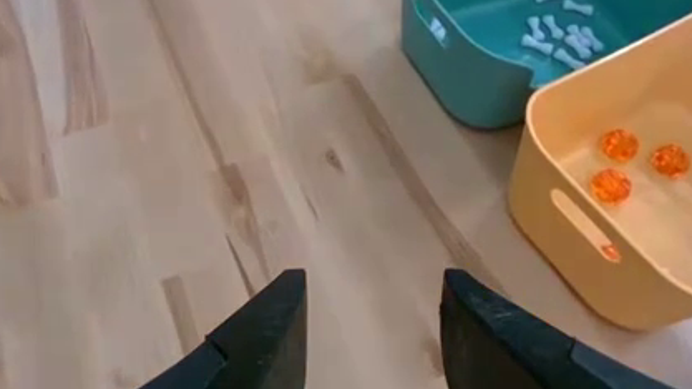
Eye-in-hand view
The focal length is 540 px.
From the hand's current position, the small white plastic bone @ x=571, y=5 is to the right.
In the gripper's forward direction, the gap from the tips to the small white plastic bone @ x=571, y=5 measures 38.6 cm.
